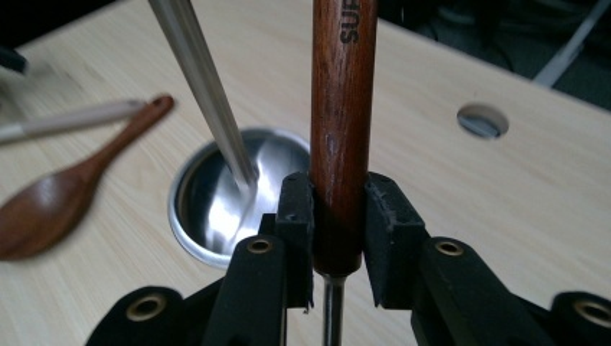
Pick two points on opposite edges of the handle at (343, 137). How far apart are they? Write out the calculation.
Actual size ≈ 1.5 cm
Edges: (312, 136), (368, 138)
Size in the image = √((368 − 312)² + (138 − 136)²) = 56 px
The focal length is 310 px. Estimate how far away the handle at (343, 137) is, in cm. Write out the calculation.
Distance from the camera = focal length × actual size / size in the image = 310 × 1.5 / 56 = 8.3 cm
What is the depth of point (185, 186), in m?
0.285
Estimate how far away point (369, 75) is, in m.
0.080
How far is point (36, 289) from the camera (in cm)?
25.0
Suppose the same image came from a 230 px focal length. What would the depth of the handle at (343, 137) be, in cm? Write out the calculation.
Distance from the camera = focal length × actual size / size in the image = 230 × 1.5 / 56 = 6.2 cm
